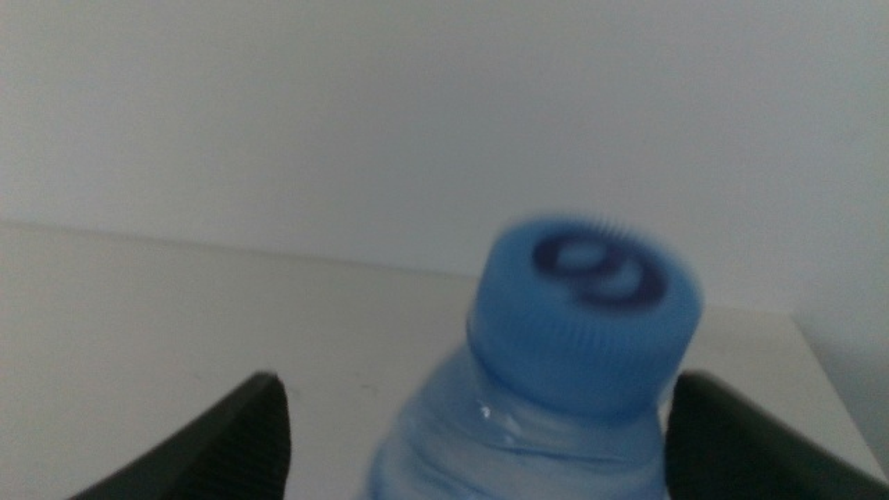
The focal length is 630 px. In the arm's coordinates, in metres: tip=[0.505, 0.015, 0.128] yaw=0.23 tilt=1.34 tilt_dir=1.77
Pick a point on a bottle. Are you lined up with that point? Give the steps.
Bottle: pixel (575, 346)
Spot straight below the gripper: below the image
Offset right in the image ≈ 0.071 m
Offset up in the image ≈ 0.152 m
Image right, in the arm's axes = (cos(yaw), sin(yaw)) = (cos(0.23), sin(0.23)) = (0.974, 0.228)
Image up, in the arm's axes = (-sin(yaw), cos(yaw)) = (-0.228, 0.974)
Move = offset right * image right + offset up * image up = 0.071 * (0.974, 0.228) + 0.152 * (-0.228, 0.974) = (0.034, 0.164) m
Goal = tip + move = (0.505, 0.015) + (0.034, 0.164) = (0.539, 0.179) m
Length of the move = sqrt(0.034^2 + 0.164^2) = 0.167 m
Lined up (within 0.02 m)? 0.167 >= 0.02, so no
